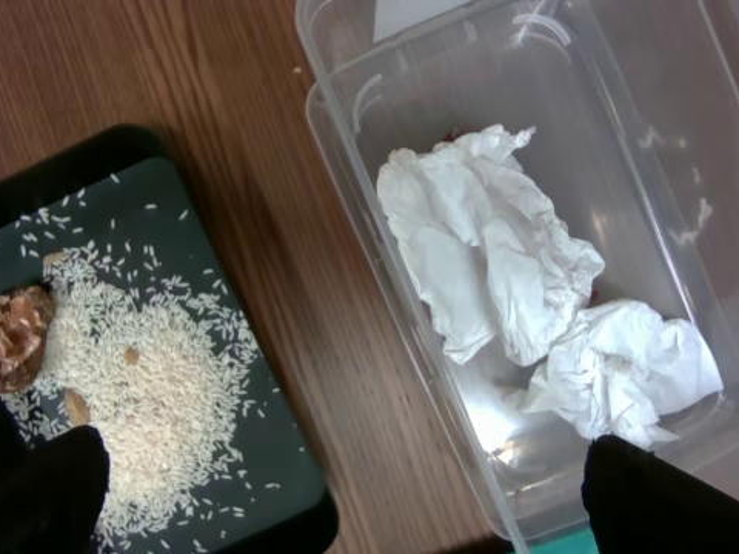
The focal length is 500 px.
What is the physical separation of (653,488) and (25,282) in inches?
13.88

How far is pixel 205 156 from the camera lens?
316 millimetres

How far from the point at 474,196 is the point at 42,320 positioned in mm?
268

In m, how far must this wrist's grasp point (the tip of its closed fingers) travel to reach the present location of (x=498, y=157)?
0.201

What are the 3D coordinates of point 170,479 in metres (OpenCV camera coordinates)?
(-0.129, 0.131, 0.317)

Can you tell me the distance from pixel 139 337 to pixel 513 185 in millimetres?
246

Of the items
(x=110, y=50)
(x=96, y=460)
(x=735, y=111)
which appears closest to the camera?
(x=96, y=460)

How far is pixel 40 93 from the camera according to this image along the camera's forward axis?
310 mm

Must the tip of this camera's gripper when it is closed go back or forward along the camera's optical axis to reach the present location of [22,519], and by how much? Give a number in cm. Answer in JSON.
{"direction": "back", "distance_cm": 2.6}

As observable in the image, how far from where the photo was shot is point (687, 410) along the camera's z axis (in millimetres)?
331

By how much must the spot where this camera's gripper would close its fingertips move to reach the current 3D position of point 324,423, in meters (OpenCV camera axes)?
(-0.025, 0.062, 0.231)

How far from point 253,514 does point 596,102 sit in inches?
13.77

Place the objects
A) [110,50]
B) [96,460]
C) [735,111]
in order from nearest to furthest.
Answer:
[96,460]
[735,111]
[110,50]

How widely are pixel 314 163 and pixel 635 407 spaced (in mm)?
245

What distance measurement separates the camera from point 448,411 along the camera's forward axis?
0.329m

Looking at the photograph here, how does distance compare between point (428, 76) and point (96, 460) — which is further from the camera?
point (428, 76)

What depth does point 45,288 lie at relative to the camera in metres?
0.310

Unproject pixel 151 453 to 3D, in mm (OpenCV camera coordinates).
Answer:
(-141, 114, 315)

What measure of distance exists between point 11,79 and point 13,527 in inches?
13.45

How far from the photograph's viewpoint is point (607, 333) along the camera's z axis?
301 mm

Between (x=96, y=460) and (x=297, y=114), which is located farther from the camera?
(x=297, y=114)

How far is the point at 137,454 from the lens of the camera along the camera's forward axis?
315 millimetres

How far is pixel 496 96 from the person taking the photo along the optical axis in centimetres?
32.5

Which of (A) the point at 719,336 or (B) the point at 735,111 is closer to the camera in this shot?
(B) the point at 735,111

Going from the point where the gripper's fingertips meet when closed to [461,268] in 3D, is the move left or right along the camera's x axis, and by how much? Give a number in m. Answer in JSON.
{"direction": "right", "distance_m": 0.057}

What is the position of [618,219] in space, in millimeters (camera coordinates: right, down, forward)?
(162, -38, 333)

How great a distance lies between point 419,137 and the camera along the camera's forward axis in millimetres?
323
